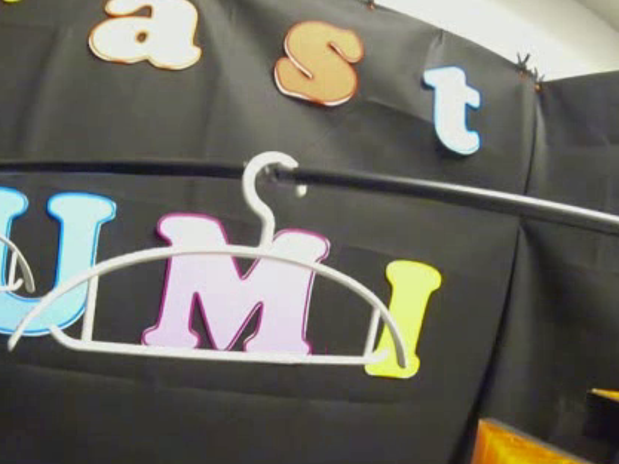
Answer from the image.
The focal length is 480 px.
Input: i need the depth for the dark rail at (518,202)
Answer in inches.
Output: 14.5
Input: Please identify which of the spot at pixel (456,356) and the spot at pixel (229,436) is nearest the camera.
Output: spot at pixel (229,436)
Input: how far between the spot at pixel (435,300) and the dark rail at (518,202)
Answer in inches.
Output: 30.3
